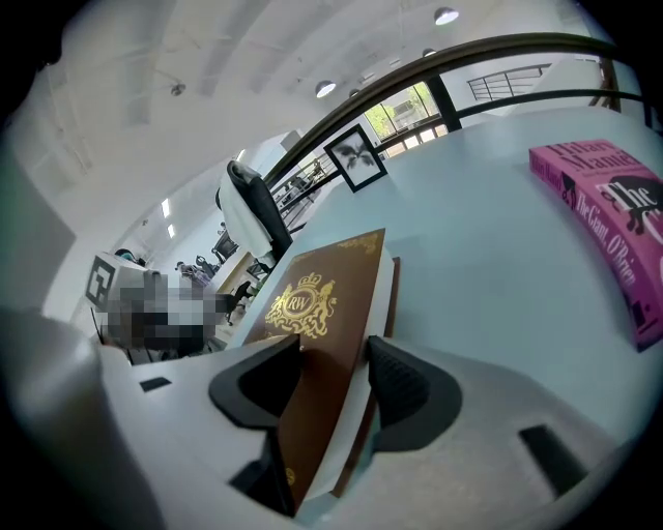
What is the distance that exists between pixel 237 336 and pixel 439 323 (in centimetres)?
35.4

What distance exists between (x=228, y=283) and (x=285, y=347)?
96.3 centimetres

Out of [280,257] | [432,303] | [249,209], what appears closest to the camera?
[432,303]

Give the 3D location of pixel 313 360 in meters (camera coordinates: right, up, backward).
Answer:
(-0.015, -0.076, -0.105)

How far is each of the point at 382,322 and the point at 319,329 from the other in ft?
0.178

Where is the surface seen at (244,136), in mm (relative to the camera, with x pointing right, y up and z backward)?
(-2034, 2844, -2737)

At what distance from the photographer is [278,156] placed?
4866 millimetres

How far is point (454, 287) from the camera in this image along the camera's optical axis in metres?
0.115

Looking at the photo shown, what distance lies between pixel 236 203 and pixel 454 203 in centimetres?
80.0

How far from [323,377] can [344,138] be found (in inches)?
18.31

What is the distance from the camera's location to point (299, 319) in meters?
0.134

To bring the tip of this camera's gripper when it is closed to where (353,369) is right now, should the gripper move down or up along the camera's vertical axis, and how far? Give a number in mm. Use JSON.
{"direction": "down", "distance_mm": 21}

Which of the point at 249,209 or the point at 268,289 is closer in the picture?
the point at 268,289

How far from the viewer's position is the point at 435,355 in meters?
0.065

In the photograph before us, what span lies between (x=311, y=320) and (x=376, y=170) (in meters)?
0.415

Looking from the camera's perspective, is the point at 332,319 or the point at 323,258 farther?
the point at 323,258

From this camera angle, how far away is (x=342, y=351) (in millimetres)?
101

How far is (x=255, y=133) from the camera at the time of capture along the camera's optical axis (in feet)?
9.628

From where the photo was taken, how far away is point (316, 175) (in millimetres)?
4746

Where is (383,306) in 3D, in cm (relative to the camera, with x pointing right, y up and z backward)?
(4.3, -4.1, -12.9)

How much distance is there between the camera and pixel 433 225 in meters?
0.175

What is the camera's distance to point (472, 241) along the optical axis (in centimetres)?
12.7

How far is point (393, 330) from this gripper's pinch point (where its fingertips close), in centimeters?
6.2

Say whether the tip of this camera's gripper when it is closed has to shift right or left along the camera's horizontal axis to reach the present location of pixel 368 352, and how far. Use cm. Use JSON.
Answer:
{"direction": "right", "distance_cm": 3.1}

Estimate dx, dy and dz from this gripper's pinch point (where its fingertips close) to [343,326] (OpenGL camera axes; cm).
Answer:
(1.4, 0.3, -0.5)

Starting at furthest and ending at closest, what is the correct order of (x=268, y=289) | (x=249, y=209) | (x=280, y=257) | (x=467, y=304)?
(x=280, y=257) > (x=249, y=209) > (x=268, y=289) > (x=467, y=304)

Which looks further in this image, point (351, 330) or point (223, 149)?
point (223, 149)
